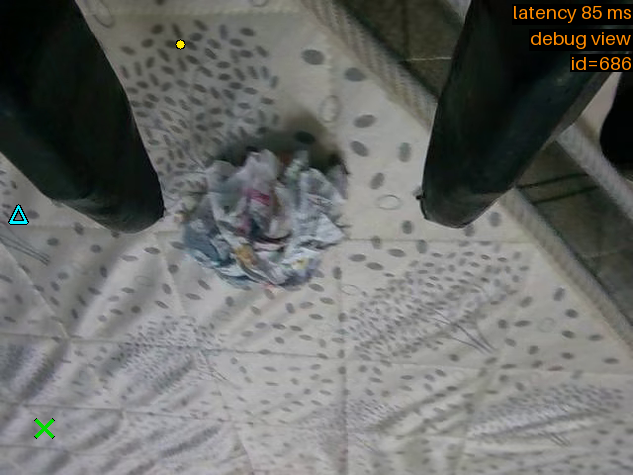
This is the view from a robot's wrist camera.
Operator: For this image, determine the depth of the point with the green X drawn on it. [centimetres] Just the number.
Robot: 38.2
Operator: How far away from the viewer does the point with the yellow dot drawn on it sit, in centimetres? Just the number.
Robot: 14.9
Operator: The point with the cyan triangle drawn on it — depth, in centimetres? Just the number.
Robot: 21.1
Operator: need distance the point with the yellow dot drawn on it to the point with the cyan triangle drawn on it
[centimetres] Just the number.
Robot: 13.7
